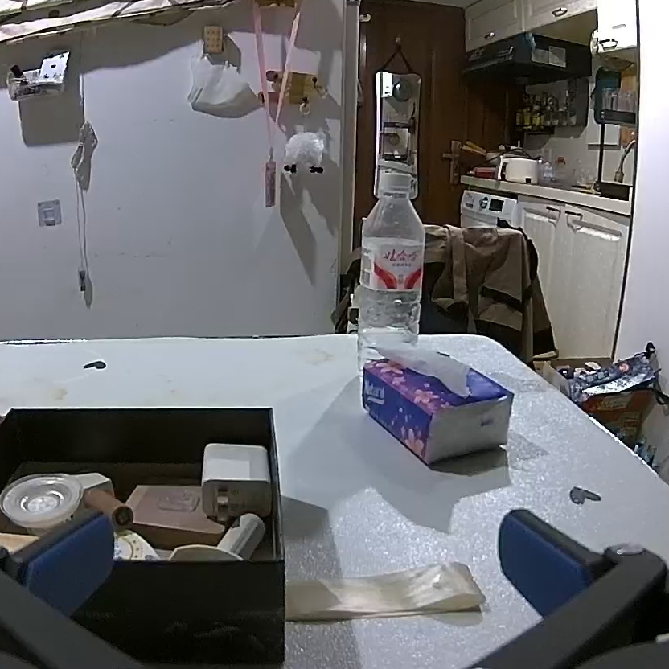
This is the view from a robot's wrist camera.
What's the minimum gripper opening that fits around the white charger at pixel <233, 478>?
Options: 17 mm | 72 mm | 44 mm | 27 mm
44 mm
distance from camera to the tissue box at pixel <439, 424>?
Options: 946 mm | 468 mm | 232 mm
468 mm
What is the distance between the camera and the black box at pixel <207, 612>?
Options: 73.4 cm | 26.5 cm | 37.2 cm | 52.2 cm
26.5 cm
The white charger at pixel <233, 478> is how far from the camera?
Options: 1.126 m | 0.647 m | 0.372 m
0.372 m
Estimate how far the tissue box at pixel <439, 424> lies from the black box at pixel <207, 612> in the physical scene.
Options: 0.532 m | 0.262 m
0.262 m
